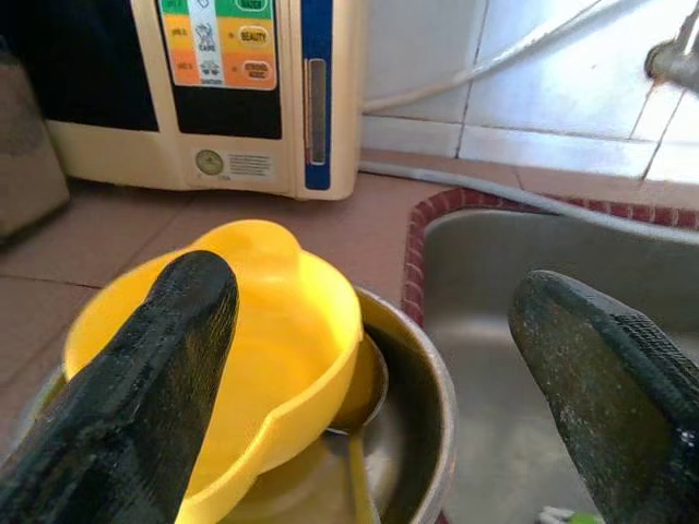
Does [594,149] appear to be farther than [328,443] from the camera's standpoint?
Yes

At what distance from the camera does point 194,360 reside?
74 mm

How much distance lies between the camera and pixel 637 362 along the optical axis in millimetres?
67

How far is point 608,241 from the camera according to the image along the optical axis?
393mm

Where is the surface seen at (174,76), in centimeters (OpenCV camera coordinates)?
(-11.4, -11.7, 28.0)

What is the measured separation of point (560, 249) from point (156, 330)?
1.321 feet

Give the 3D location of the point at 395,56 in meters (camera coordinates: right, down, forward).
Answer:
(0.042, -0.194, 0.417)

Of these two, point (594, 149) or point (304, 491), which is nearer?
point (304, 491)

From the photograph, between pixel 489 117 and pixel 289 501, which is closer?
pixel 289 501

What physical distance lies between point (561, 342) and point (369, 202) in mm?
295

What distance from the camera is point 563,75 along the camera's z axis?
0.411 meters

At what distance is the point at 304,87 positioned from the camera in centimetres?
28.0

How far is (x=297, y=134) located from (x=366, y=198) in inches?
3.91

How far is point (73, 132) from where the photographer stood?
0.309 meters

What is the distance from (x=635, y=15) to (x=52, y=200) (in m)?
0.493

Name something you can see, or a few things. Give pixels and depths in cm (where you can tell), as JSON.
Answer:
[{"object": "yellow plastic bowl", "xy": [246, 328]}, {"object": "steel bowl", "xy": [410, 377], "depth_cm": 19.6}]

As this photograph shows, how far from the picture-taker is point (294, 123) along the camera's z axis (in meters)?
0.294

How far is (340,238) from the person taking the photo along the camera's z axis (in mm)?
325
